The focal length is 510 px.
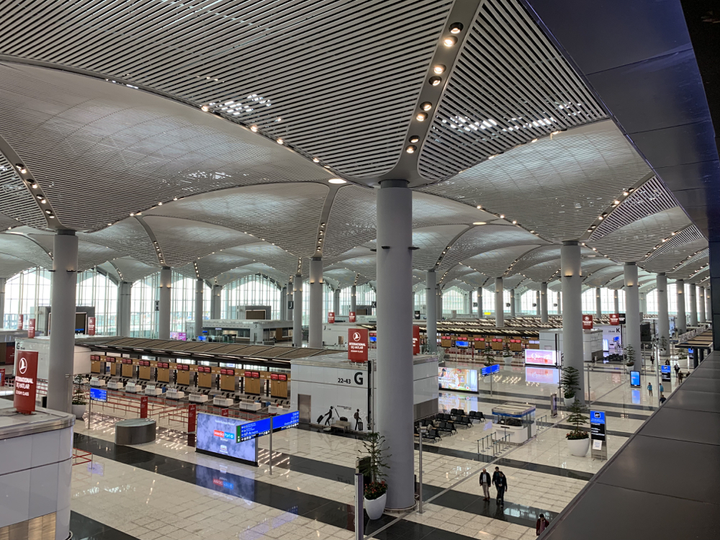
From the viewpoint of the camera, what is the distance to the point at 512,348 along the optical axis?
162ft

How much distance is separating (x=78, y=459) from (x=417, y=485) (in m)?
10.7

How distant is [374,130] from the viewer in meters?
10.8

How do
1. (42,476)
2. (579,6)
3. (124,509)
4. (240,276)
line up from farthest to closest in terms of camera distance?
(240,276)
(124,509)
(42,476)
(579,6)

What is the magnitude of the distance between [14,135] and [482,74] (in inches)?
558

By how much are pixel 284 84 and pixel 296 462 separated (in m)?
11.3

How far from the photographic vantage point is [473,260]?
175ft

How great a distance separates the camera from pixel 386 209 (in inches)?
506

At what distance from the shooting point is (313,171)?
20.1m

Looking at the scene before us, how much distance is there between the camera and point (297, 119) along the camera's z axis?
10711mm

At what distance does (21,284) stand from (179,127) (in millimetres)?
45689

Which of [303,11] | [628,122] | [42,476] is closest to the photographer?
[628,122]

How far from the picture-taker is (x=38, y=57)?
9.33 meters

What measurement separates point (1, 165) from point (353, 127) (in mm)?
13268

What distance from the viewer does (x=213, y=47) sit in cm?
860

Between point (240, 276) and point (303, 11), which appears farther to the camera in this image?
point (240, 276)

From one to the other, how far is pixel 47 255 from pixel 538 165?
38.7 m

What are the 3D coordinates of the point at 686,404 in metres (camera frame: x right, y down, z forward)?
(3.65, 1.50, 5.72)

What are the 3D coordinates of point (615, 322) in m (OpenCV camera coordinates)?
(22.39, 4.63, 44.75)

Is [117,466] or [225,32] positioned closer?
[225,32]

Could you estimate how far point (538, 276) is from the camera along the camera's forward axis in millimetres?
65875

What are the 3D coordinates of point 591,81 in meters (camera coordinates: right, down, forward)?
(1.40, -1.14, 3.09)

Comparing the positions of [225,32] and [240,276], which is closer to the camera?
[225,32]
